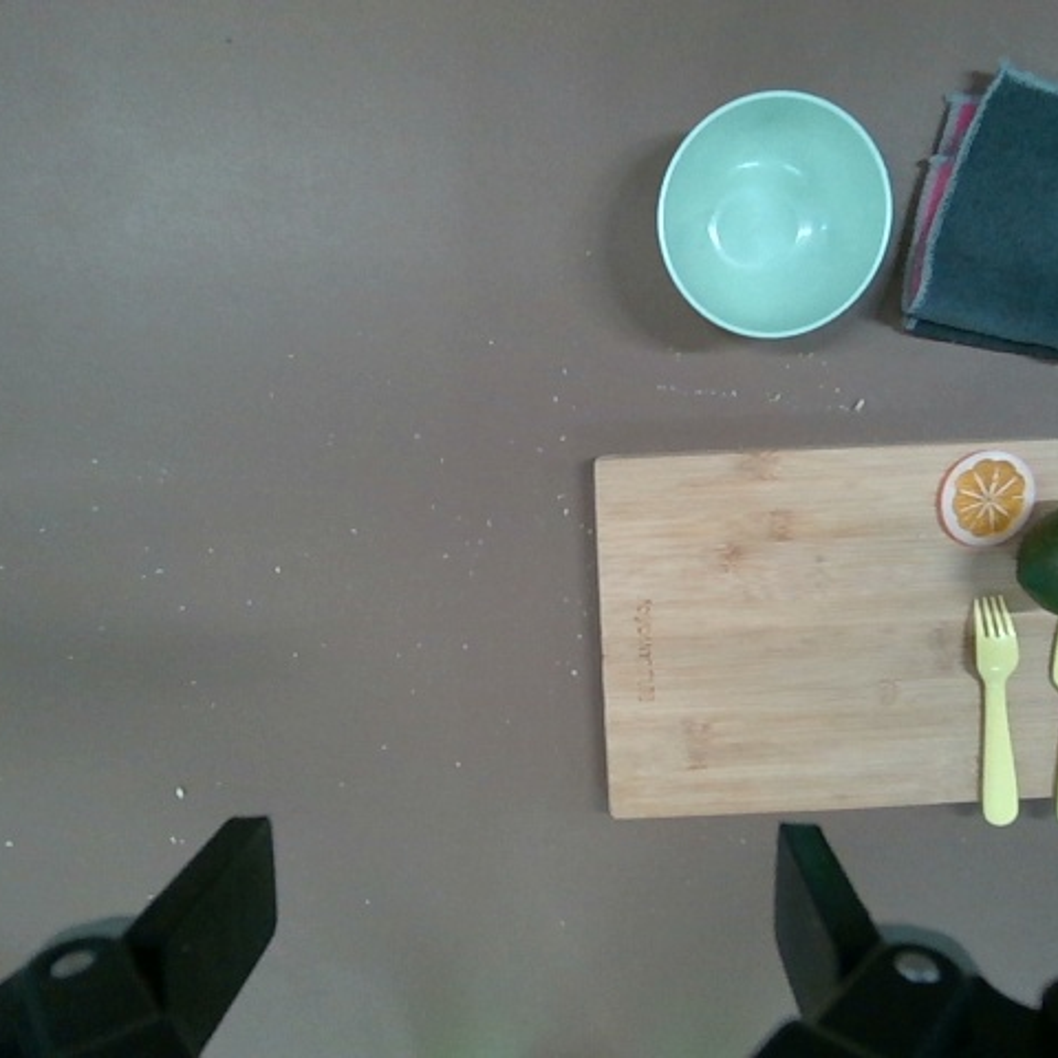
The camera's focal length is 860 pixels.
Hey, quick question: would the slice be narrow enough for the gripper if the fingers open to 100 mm? Yes or no?

Yes

Could you check if the slice is to the left or right of the cutting board at pixel (x=787, y=594) in this image?

Right

